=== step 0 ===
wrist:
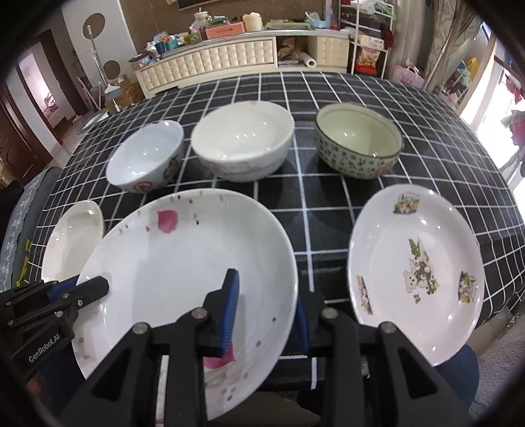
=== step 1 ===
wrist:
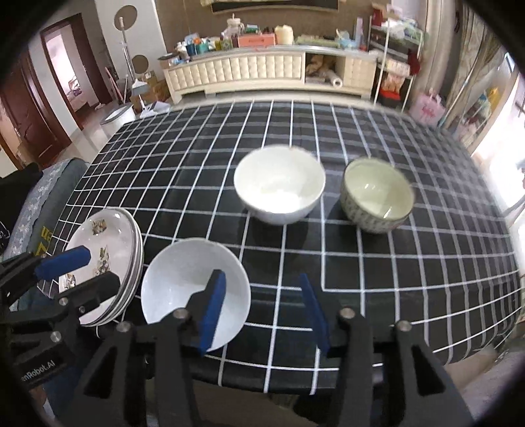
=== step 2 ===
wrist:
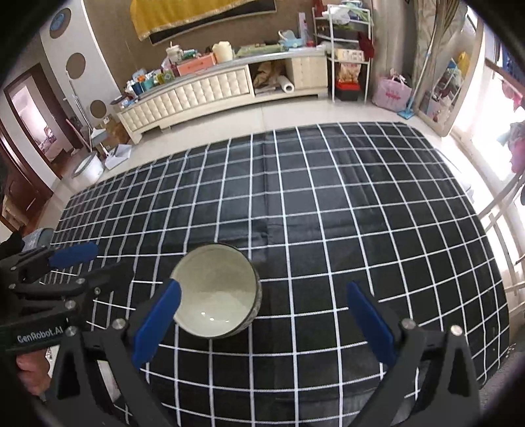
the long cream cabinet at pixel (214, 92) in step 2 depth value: 119 centimeters
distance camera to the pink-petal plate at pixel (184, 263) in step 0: 15 centimeters
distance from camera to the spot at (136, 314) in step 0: 13 centimeters
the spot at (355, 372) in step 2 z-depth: 16 centimeters
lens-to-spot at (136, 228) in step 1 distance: 22 centimeters
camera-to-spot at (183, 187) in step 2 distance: 35 centimeters
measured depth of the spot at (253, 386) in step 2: 17 centimeters
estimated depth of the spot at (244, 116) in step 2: 126 centimeters
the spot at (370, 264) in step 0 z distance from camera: 15 centimeters
